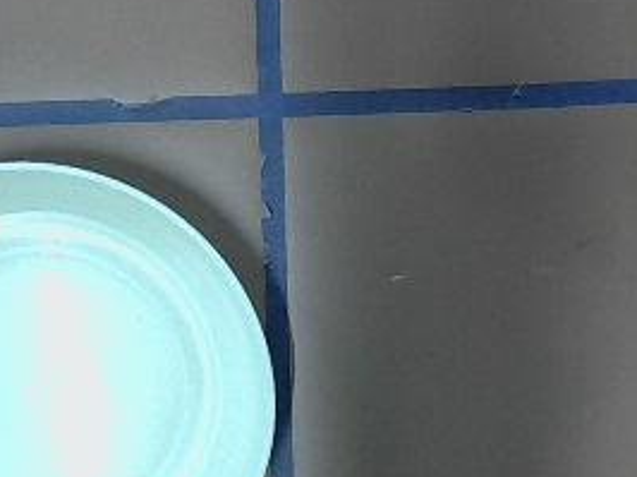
Q1. How far into the scene is pixel [369, 415], counting from the camera?
A1. 18.7 in.

Q2. quick q: pixel [518, 159] under 7.2 in from the cam?
A2. No.

Q3. Straight-line distance, pixel [633, 164] to pixel [575, 339]?
A3. 3.0 in.

Q4. what depth is pixel [168, 459] at
A4. 18.5 in.

Q5. For this image, determine the depth of pixel [441, 125].
A5. 17.8 in.

